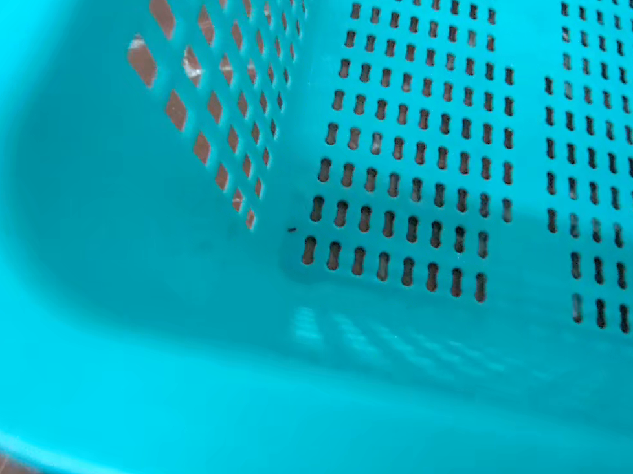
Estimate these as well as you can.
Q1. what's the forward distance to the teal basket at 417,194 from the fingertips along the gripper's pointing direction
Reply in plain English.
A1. That'd be 84 mm.

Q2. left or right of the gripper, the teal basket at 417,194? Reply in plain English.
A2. Right, that's it.

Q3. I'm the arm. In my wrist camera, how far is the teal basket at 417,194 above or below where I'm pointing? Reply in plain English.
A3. Move 14 mm up.

